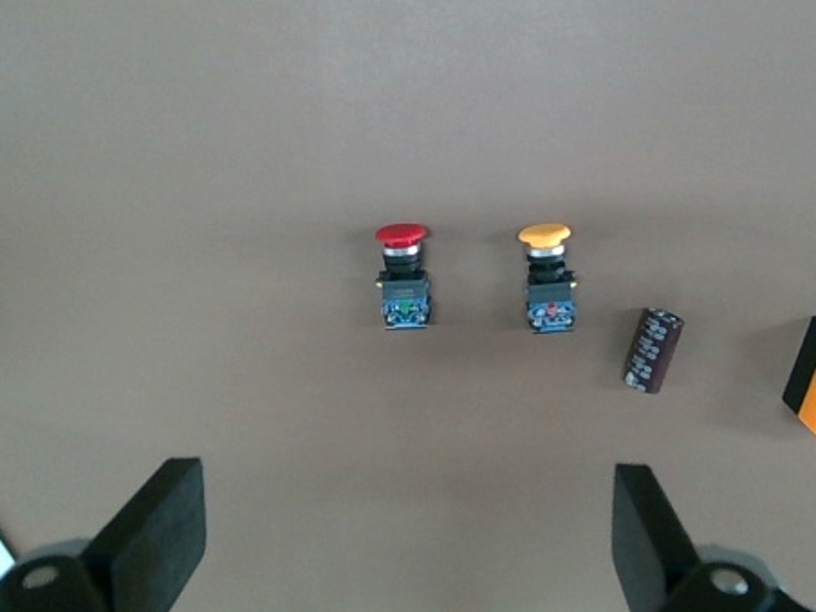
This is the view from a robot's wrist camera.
If the yellow button seen at (538, 237) is going to bump into the red-capped button seen at (398, 233) by moving sideways, it has to move which way in the picture, right or left?
left
If the yellow button seen at (538, 237) were in the middle of the frame, which direction, right or left, would the camera turn to put the red-capped button seen at (398, 233) there instead?
left
